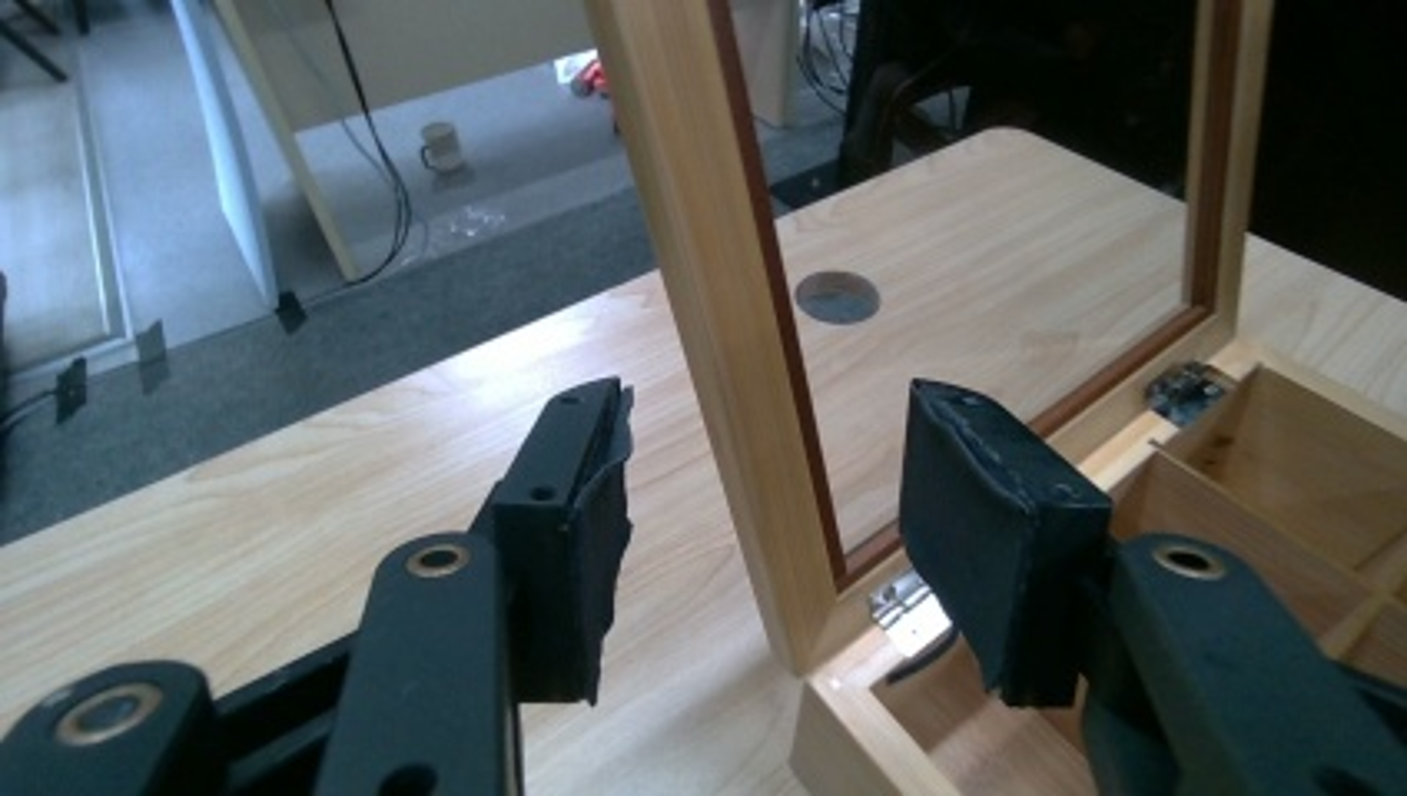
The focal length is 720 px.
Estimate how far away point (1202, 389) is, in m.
0.266
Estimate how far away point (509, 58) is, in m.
1.457
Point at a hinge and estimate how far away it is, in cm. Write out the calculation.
Location: (907, 608)
Edges: (890, 585), (928, 643)
Apparent size = √((928 - 890)² + (643 - 585)²) = 69 px
Physical size ≈ 1.9 cm
Distance = focal length × physical size / apparent size = 720 × 1.9 / 69 = 19.8 cm
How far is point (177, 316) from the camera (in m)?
1.467
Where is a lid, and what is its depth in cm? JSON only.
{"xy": [1063, 306], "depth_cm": 26.0}
